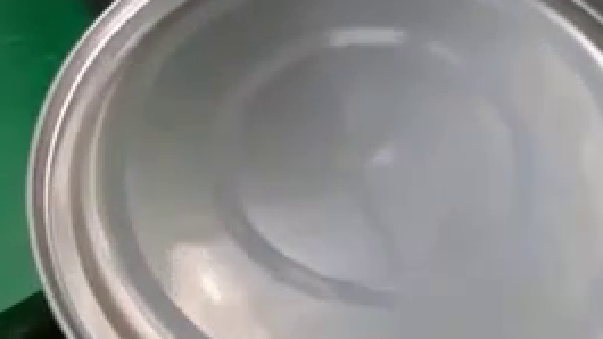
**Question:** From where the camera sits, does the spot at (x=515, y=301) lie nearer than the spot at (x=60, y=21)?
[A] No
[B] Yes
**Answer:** B

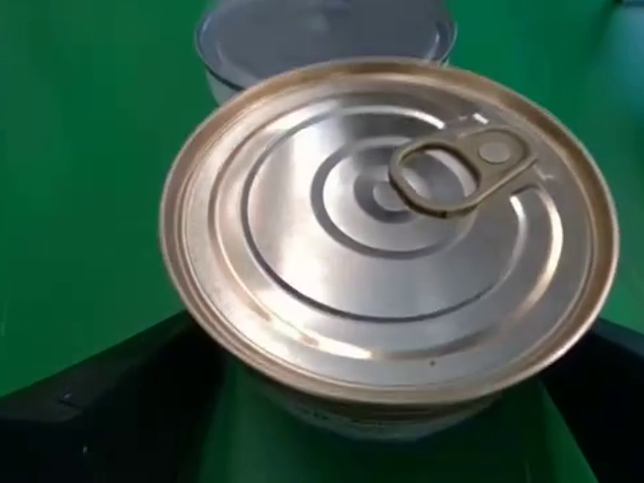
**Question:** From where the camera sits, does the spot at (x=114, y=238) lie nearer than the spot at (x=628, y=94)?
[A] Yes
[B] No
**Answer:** A

